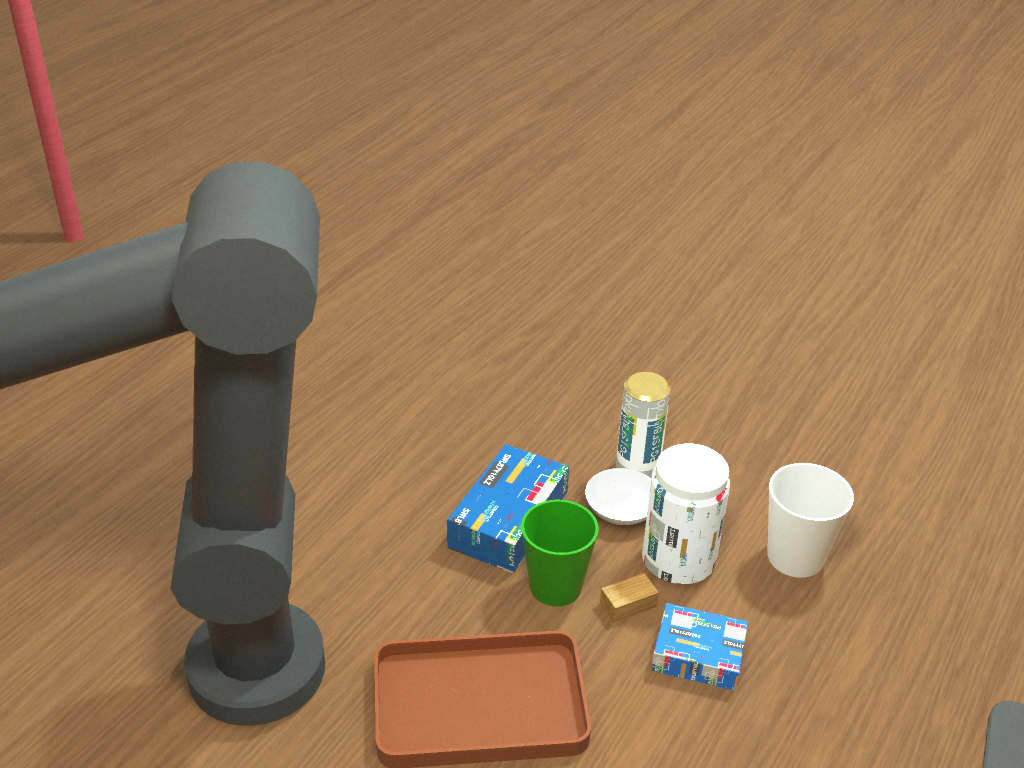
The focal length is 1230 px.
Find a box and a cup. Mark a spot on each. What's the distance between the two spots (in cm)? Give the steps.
Box: at (504, 506), depth ≈ 136.8 cm
Cup: at (559, 535), depth ≈ 133.3 cm
Difference in the image plane ≈ 6.6 cm
Depth difference = 136.8 - 133.3 = 3.5 cm
Straight-line distance = sqrt(difference in the image plane^2 + depth difference^2) = sqrt(6.6^2 + 3.5^2) = 7.5 cm
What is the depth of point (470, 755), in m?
1.16
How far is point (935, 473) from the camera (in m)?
1.50
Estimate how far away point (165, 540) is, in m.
1.38
